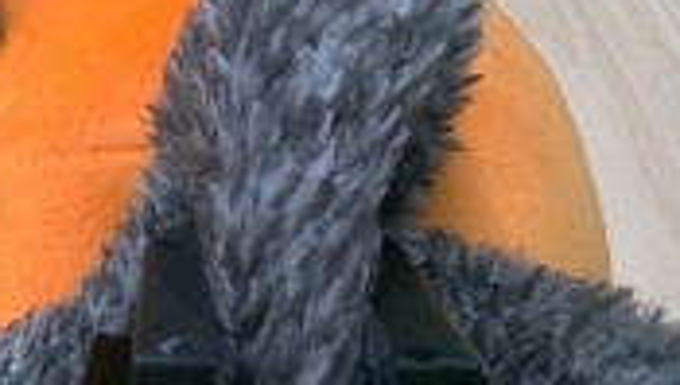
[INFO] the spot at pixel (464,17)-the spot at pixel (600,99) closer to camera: the spot at pixel (464,17)
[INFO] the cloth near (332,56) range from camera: 90 millimeters
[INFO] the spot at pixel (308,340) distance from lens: 77 millimeters
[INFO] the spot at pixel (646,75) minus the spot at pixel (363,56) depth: 193 millimeters
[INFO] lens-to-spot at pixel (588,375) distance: 99 millimeters
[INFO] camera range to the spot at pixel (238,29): 92 millimeters
